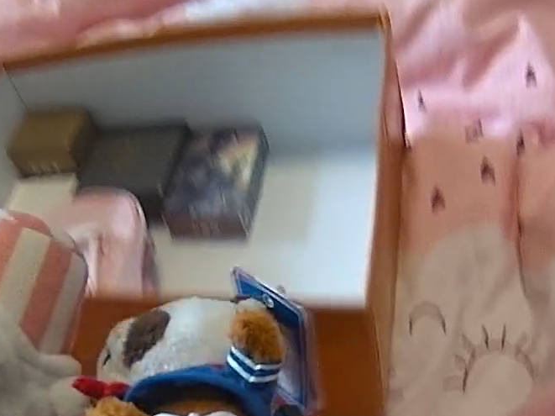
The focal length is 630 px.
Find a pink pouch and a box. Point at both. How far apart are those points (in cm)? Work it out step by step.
Pink pouch: pixel (105, 220), depth ≈ 40.3 cm
Box: pixel (221, 166), depth ≈ 44.5 cm
Difference in the image plane ≈ 8.7 cm
Depth difference = 44.5 - 40.3 = 4.2 cm
Total distance = sqrt(difference in the image plane^2 + depth difference^2) = sqrt(8.7^2 + 4.2^2) = 9.7 cm
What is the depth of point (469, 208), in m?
0.371
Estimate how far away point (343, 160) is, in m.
0.446
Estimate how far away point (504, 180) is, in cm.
37.0
